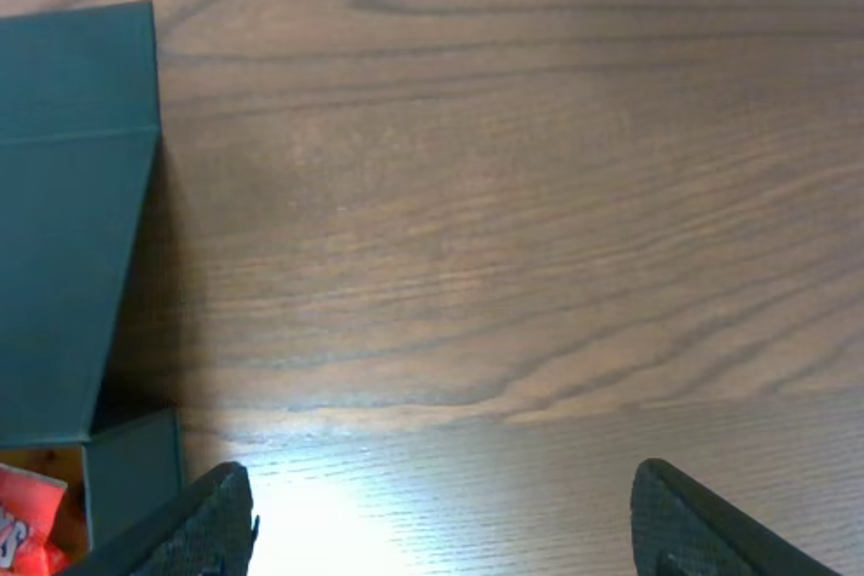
claw alignment to the red pack ... left: 0.202 m, down: 0.128 m
